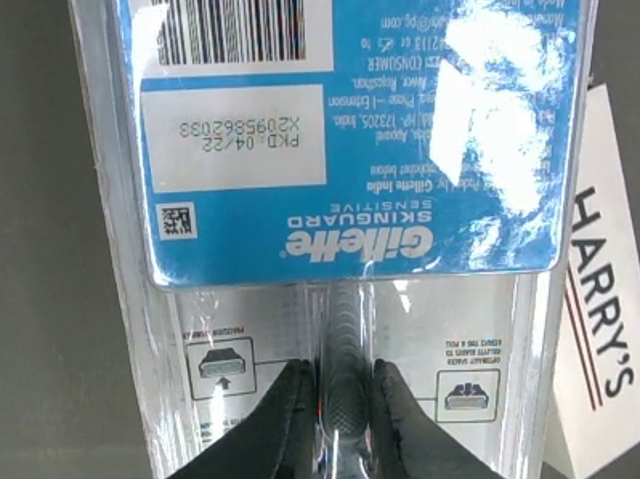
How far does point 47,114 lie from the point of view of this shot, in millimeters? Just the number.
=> 204
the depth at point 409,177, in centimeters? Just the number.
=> 11.5
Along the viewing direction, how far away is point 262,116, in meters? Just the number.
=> 0.111
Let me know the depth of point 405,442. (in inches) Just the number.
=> 3.6
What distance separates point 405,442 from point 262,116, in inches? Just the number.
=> 2.4
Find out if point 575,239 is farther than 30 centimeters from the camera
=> no
